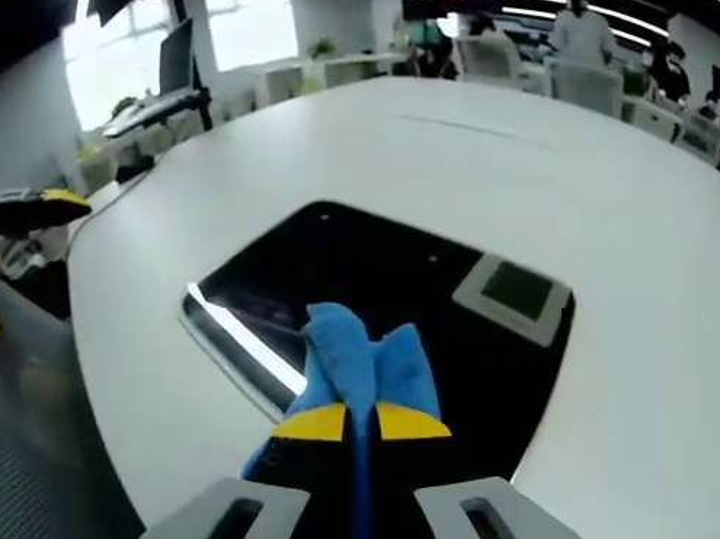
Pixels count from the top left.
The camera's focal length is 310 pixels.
Work out how far point (402, 82) is from the camera's viewpoint. In inches, please. Number only. 35.9
Can you tell how far point (243, 188) is from the camera in inches? Number only. 13.3
Relative to the camera, is point (530, 55) nearer than point (125, 53)? (Y/N) N
